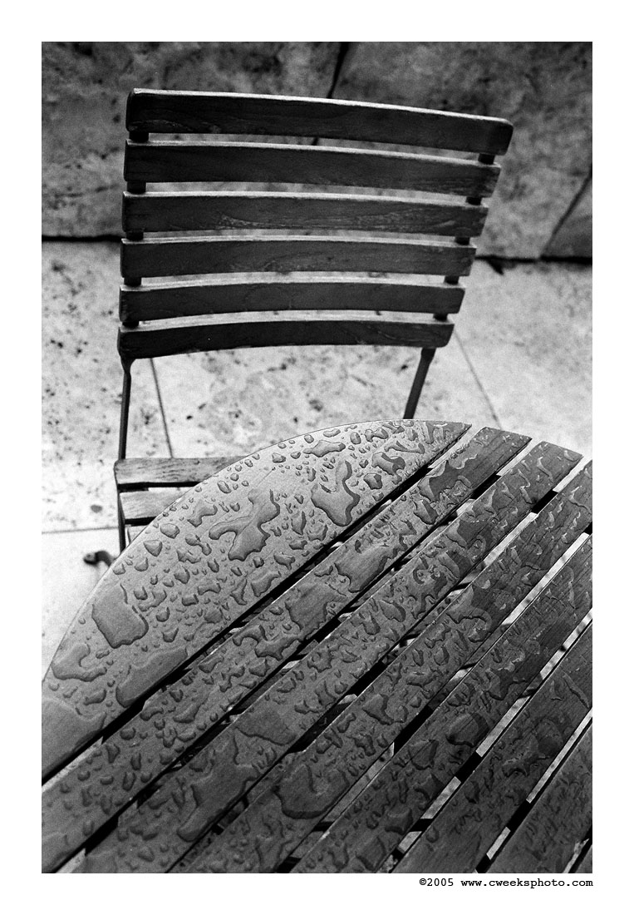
Query: From the image, estimate how long the chair backrest really is.
[A] 23.6 cm
[B] 38.4 cm
Result: B
